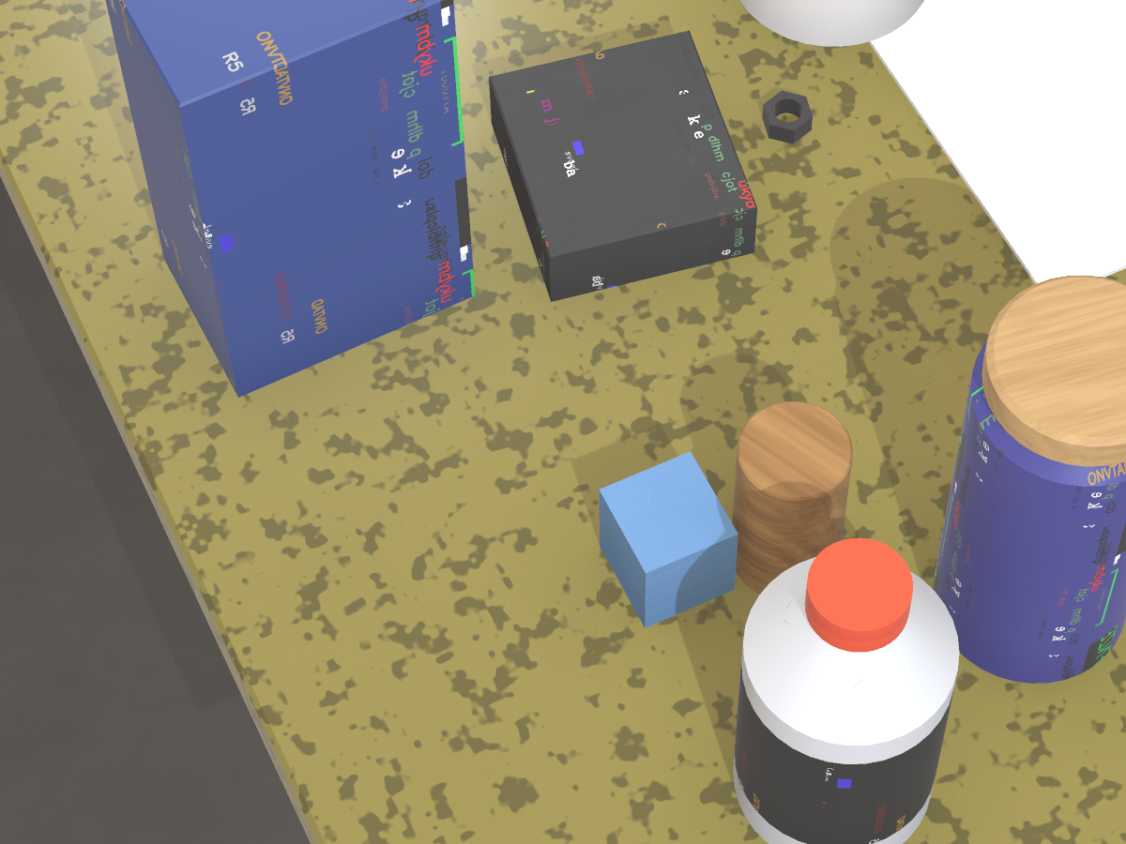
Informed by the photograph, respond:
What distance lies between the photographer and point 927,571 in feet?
3.301

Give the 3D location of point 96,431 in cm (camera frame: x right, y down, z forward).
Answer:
(-32.5, 0.7, 210.9)

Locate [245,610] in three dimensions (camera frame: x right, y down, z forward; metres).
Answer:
(-0.105, 0.062, 1.003)

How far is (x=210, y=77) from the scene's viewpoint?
2.981 feet

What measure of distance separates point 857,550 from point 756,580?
135 millimetres

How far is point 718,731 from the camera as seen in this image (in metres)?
0.977

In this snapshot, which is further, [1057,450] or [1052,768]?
[1052,768]

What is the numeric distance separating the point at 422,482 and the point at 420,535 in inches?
0.80

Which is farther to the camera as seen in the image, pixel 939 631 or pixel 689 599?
pixel 689 599

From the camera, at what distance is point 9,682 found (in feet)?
6.592

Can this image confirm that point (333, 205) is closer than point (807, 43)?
Yes

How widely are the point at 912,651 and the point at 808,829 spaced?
88 mm

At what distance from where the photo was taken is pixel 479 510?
1.021m

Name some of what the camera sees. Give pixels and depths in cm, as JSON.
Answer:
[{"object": "cylinder", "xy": [788, 489], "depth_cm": 94.5}, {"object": "box", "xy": [622, 165], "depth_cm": 105.8}]

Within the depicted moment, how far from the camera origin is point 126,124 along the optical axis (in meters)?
1.107

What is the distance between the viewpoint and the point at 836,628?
853 millimetres

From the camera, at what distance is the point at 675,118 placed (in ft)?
3.505

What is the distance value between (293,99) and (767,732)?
0.240 meters
